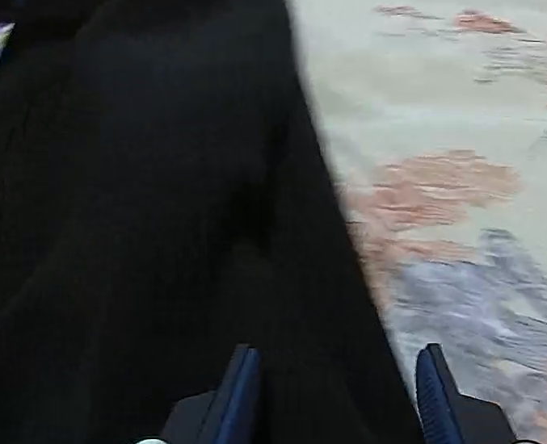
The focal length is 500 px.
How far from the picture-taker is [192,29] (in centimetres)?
25.6

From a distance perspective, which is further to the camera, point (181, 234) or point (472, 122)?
point (472, 122)

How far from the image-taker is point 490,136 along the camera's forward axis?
220 millimetres

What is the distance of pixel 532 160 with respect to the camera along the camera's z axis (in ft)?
0.679

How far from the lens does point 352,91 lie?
0.253 m

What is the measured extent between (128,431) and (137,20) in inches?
8.92

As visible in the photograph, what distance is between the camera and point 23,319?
161 millimetres

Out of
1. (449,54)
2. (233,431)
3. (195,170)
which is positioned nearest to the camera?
(233,431)

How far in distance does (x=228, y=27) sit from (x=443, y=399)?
0.735 ft

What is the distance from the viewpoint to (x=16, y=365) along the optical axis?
0.151 m

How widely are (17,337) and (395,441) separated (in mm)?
129

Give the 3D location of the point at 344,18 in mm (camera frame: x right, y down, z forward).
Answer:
(43, -132, 301)

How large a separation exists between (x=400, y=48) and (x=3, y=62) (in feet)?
0.812

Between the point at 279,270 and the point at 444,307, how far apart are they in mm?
60

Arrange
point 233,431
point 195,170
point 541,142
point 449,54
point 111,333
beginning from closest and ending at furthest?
point 233,431
point 111,333
point 195,170
point 541,142
point 449,54

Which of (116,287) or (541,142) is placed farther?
(541,142)

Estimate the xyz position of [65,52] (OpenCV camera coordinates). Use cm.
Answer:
(-12.3, -9.7, 26.1)

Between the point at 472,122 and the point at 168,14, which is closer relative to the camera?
the point at 472,122

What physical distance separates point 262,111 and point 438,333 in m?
0.113

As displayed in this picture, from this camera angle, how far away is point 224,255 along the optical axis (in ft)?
0.537

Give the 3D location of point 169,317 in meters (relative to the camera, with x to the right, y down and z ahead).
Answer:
(-0.033, 0.029, 0.152)

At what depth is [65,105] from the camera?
0.759 feet

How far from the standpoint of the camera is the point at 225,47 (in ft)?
0.785
